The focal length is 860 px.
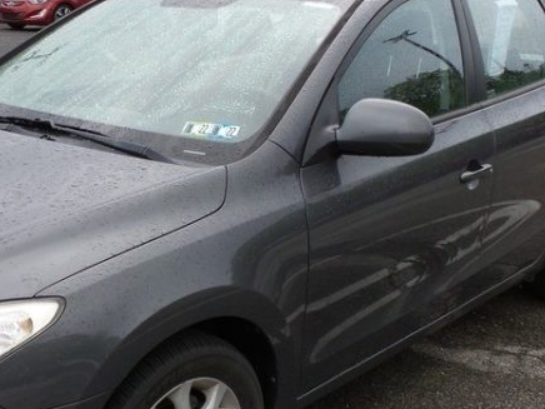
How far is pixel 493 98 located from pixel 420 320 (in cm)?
98

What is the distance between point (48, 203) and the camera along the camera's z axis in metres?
2.27

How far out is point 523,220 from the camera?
383cm

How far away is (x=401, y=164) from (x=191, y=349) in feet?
3.69

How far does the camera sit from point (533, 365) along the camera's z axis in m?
3.99

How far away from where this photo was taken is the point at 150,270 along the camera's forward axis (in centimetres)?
215

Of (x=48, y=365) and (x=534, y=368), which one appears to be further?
(x=534, y=368)

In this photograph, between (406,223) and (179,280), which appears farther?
(406,223)

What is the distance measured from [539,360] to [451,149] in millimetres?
1307

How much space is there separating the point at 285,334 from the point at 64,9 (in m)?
18.1

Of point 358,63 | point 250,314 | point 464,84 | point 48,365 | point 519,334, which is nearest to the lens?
point 48,365

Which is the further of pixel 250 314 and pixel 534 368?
pixel 534 368

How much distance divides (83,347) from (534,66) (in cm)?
277

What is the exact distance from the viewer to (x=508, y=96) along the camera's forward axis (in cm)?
372

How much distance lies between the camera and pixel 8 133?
111 inches

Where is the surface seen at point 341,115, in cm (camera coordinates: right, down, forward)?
(22, -29, 284)

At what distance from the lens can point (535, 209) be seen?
3.91 metres

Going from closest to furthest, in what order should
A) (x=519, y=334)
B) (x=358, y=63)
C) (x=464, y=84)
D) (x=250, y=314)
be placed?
(x=250, y=314)
(x=358, y=63)
(x=464, y=84)
(x=519, y=334)

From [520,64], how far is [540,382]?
1361 mm

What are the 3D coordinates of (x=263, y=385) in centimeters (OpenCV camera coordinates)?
(-3, 56, 266)

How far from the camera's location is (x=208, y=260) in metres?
2.28

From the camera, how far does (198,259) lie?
2.26 meters

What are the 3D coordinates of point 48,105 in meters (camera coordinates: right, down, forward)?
(-0.80, -0.35, 3.01)
